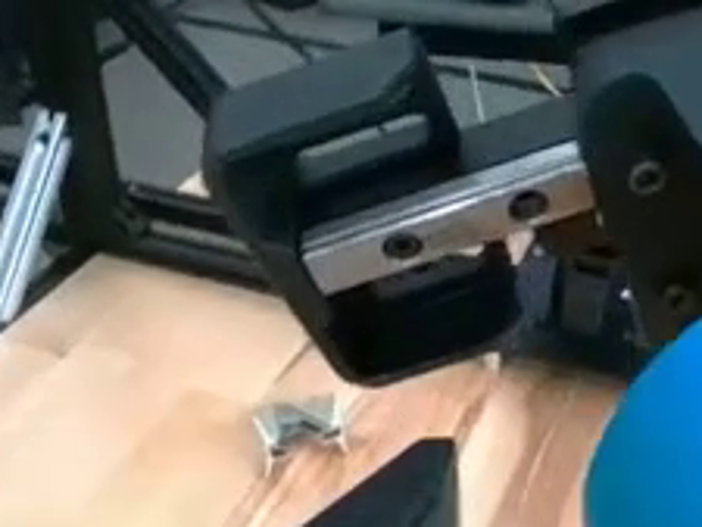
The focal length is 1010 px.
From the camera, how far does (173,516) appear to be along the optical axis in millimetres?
562

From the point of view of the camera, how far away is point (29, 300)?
2.412ft

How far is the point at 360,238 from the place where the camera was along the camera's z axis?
153mm

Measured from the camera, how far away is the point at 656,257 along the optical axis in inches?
5.31

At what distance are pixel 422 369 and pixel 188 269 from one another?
595 mm

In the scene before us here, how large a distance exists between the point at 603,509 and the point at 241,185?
0.235ft

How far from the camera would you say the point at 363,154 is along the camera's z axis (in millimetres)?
150

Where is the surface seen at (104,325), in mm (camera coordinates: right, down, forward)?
(-158, 42, 709)

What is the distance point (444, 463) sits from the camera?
9.9cm

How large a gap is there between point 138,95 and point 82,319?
0.637 feet

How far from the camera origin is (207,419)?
626mm

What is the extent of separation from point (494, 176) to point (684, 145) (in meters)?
0.04

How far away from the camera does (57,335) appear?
700 millimetres

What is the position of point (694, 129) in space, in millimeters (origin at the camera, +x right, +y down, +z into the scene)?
(42, -17, 119)

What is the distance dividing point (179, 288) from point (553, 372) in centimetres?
27.1

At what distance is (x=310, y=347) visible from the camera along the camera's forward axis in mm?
682

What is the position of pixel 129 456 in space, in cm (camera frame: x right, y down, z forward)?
(-12.1, 11.0, 60.0)
